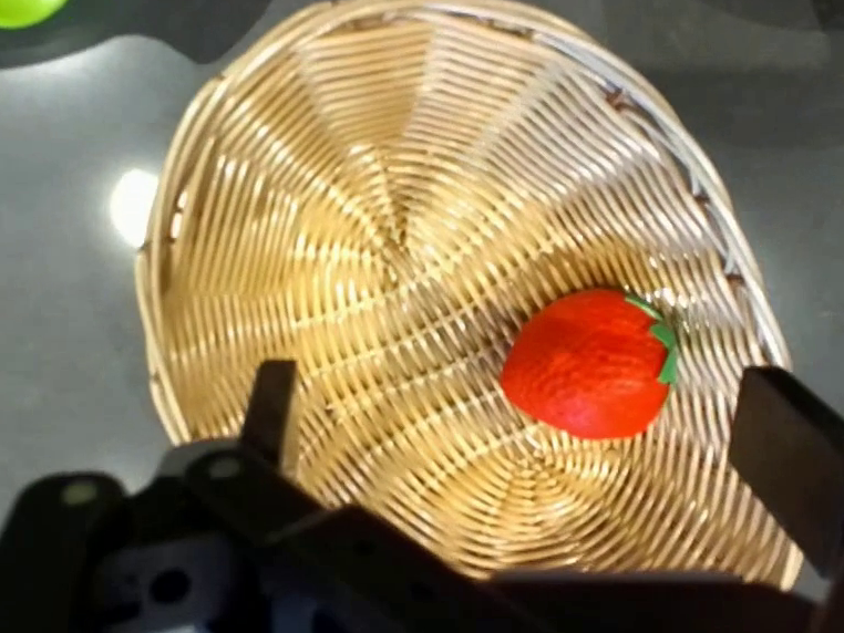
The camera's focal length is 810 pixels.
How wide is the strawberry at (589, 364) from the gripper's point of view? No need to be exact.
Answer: Approximately 45 mm.
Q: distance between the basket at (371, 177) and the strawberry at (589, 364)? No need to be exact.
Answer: Approximately 86 mm.
